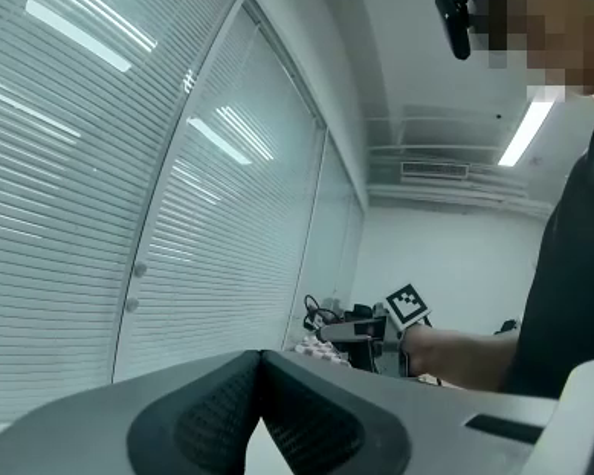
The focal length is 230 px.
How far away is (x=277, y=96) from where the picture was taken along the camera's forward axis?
1223mm

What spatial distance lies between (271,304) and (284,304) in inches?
8.76

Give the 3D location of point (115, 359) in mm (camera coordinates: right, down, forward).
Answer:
(-527, 368, 504)

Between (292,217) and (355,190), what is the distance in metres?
2.02

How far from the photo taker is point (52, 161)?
0.33 meters

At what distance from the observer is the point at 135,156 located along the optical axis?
1.749ft

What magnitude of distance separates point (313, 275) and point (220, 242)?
52.45 inches

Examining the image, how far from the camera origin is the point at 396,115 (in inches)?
127.82

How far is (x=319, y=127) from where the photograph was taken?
1.90 m

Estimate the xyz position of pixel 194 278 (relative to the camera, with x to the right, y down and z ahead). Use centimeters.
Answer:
(-38.8, 15.9, 81.2)

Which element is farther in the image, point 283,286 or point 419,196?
point 419,196

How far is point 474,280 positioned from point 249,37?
5016 mm

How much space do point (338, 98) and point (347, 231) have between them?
171.0 centimetres

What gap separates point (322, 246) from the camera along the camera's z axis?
225.6 centimetres

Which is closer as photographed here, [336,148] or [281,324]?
[281,324]

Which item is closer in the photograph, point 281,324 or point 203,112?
point 203,112

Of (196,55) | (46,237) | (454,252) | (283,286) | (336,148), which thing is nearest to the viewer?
(46,237)

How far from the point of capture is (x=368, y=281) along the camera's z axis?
14.230 feet

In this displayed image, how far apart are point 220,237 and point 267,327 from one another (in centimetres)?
78.5

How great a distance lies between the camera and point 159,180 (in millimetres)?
611

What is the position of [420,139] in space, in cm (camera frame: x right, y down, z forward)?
(214.5, -165.7, 364.1)

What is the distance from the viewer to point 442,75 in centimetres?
239.5

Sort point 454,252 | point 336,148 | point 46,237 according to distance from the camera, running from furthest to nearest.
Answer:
point 454,252
point 336,148
point 46,237
